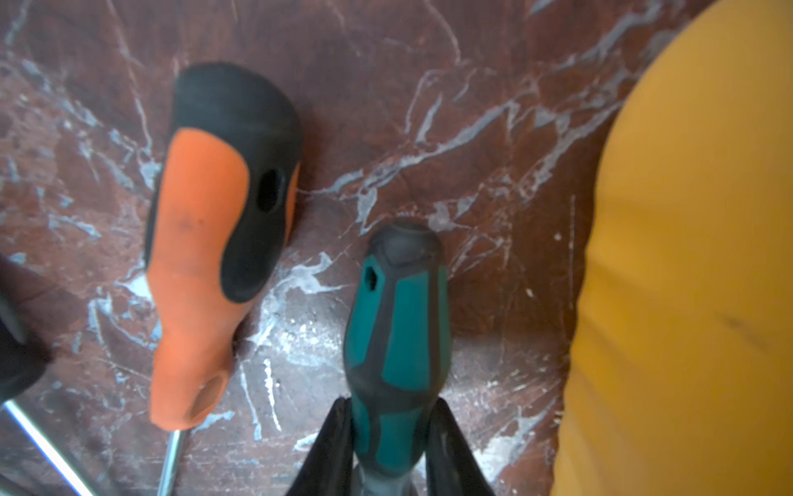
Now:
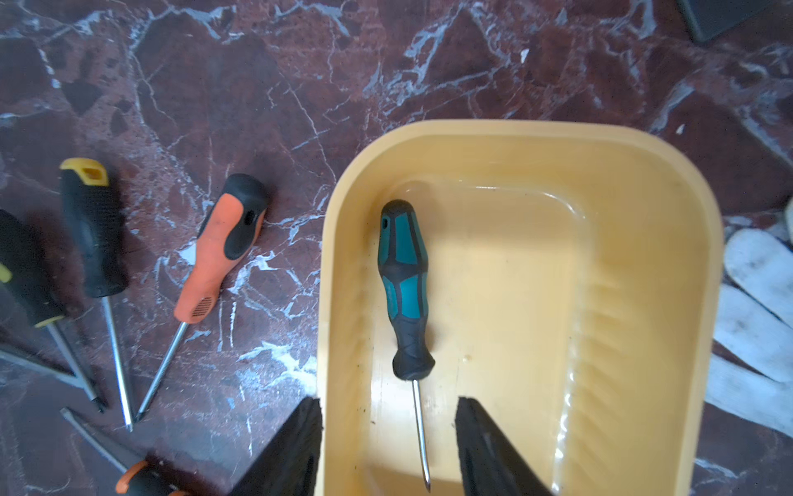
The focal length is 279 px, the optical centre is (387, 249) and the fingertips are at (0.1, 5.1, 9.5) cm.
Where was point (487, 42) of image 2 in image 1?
out of view
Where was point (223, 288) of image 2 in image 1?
[239, 339]
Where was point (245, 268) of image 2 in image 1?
[273, 295]
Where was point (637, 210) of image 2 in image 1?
out of view
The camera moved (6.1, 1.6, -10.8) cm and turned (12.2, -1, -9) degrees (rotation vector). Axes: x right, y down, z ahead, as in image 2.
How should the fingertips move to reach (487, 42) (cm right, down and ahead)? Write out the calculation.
Match in image 1: out of view, so can't triangulate
Depth by eye ≈ 17.4 cm
Right of the camera ≈ 6.2 cm
Down from the camera ≈ -12.0 cm
From the fingertips = (right, down, depth) - fingertips = (6.2, -12.0, 17.4) - (0.1, 5.1, 9.5) = (6.1, -17.1, 7.9) cm
Would closing now pinch that exact spot? no
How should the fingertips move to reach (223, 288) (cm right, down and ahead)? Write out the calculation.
Match in image 1: (239, 339)
Lens distortion: small
With the camera's turn undone = (239, 339) rotated by (-12.2, 1, 9) degrees = (214, 382)
Disparity in y = 382 - 288 = 94 px
Pixels from centre = 382 - 249 = 133 px
Depth = (focal length * move down - pixels from centre * move ahead) / disparity = (279 * 1.6 - 133 * (-10.8)) / 94 = (446.4 - (-1436.4)) / 94 = 1882.8 / 94 = 20.0 cm
Right of the camera ≈ -11.7 cm
Down from the camera ≈ 2.6 cm
From the fingertips = (right, down, depth) - fingertips = (-11.7, 2.6, 20.0) - (0.1, 5.1, 9.5) = (-11.8, -2.5, 10.5) cm
Would closing now pinch that exact spot? no
